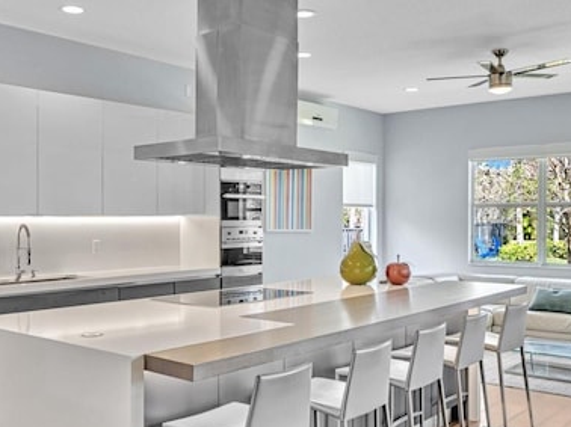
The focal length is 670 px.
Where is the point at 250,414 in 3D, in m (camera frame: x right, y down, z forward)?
(-0.11, 0.64, 2.10)

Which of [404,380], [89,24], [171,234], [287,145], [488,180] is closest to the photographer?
[404,380]

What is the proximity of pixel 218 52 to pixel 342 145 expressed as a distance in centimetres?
478

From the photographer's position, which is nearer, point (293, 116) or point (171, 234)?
point (293, 116)

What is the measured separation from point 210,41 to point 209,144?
614 millimetres

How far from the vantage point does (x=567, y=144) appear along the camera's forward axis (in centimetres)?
765

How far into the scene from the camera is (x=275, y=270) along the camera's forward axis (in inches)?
282

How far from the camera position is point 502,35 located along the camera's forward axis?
5.22 metres

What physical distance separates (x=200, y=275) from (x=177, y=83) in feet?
5.90

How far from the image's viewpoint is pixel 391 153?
9066mm

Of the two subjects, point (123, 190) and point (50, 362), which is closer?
point (50, 362)

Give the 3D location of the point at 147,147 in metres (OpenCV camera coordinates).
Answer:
(-0.78, -0.37, 3.75)

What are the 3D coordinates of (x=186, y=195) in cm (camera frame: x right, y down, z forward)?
(-86, -16, 577)

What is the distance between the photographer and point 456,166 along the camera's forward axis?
8.55 m

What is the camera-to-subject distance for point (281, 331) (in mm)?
2603

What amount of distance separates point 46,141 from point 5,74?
1.91ft

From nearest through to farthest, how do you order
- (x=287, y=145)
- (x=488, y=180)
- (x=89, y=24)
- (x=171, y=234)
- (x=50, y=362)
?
(x=50, y=362), (x=287, y=145), (x=89, y=24), (x=171, y=234), (x=488, y=180)

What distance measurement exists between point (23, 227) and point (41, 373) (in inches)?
107

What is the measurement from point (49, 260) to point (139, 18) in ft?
6.33

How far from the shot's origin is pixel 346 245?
27.8 ft

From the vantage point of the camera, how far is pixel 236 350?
2.20m

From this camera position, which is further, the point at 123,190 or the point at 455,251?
the point at 455,251

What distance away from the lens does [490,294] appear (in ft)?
13.0
